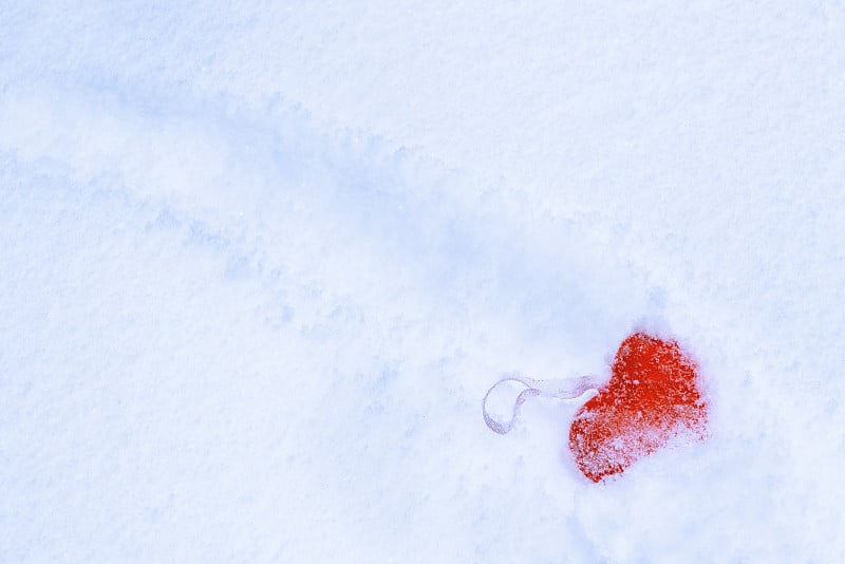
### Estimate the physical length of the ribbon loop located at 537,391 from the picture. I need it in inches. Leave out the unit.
3

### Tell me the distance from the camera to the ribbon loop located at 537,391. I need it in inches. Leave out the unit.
27

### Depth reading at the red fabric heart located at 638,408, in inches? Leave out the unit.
27

